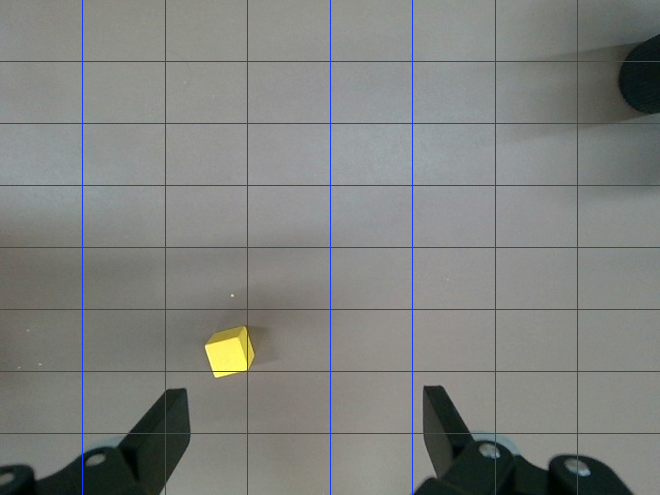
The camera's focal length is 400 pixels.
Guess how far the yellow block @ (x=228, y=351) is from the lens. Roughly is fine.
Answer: ~0.53 metres.
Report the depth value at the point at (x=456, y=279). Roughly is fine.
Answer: ~0.57 metres.
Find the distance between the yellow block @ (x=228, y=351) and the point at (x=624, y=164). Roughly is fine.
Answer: ~0.60 metres.
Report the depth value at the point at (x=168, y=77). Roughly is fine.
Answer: ~0.53 metres.
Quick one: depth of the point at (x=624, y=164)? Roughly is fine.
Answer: ~0.54 metres.
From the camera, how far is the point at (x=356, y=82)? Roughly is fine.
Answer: ~0.53 metres.
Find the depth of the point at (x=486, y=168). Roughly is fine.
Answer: ~0.54 metres.
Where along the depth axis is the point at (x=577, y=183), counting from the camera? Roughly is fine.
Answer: ~0.55 metres.
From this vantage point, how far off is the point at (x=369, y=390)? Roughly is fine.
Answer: ~0.59 metres.
